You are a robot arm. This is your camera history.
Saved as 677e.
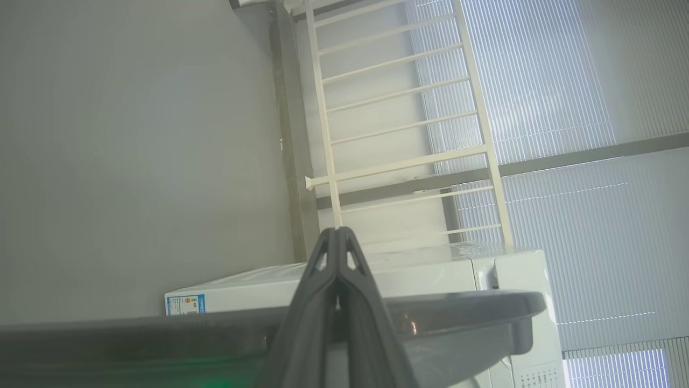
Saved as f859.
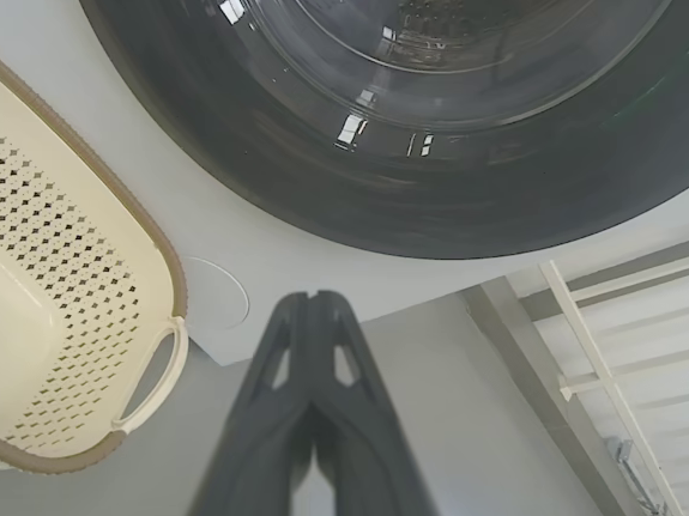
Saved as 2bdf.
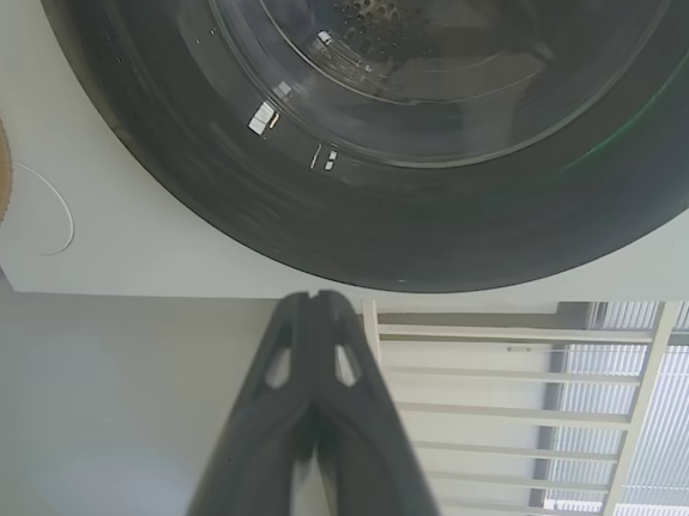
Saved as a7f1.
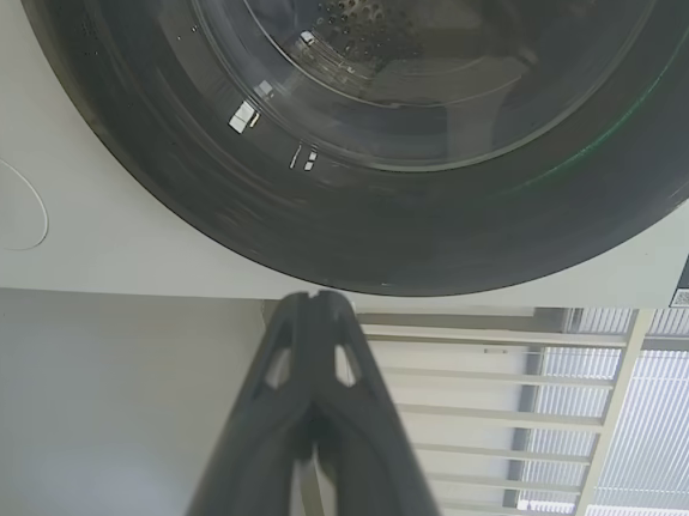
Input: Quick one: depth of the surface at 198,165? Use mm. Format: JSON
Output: {"result_mm": 397}
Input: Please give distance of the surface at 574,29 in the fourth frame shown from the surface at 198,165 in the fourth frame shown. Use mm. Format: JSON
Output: {"result_mm": 264}
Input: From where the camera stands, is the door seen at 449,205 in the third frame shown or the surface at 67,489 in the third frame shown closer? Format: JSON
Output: {"result": "door seen at 449,205 in the third frame shown"}
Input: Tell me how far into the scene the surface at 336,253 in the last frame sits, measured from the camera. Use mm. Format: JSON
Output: {"result_mm": 427}
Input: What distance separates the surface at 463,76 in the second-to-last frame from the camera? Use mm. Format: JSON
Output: {"result_mm": 400}
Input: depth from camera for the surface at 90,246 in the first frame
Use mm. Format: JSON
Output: {"result_mm": 455}
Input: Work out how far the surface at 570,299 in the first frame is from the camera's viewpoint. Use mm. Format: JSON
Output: {"result_mm": 948}
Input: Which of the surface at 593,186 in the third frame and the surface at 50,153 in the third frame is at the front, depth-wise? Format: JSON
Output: {"result": "surface at 593,186 in the third frame"}
